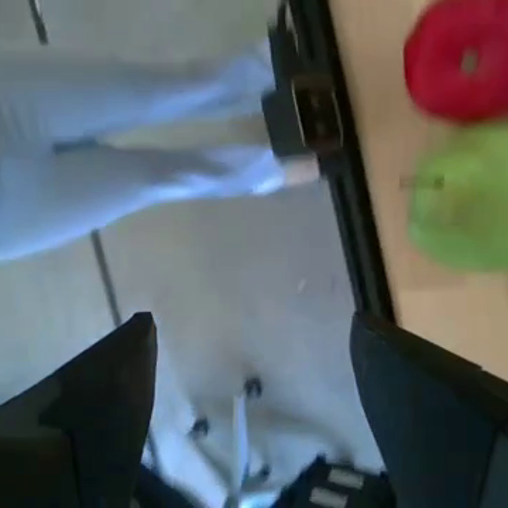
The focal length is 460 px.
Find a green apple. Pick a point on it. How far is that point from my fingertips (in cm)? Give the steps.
Where the fingertips would meet: at (261, 332), depth ≈ 10.9 cm
Green apple: at (487, 203), depth ≈ 19.7 cm
Ahead = object depth - fingertip depth = 19.7 - 10.9 = 8.8 cm
Right of the fingertips ≈ 10.7 cm
Down from the fingertips ≈ -4.1 cm
Distance = √(ahead² + right² + down²) = √(8.8² + 10.7² + (-4.1)²) = 14.4 cm
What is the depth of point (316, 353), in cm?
129.1
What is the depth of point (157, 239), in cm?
168.4
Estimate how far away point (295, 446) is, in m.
1.432
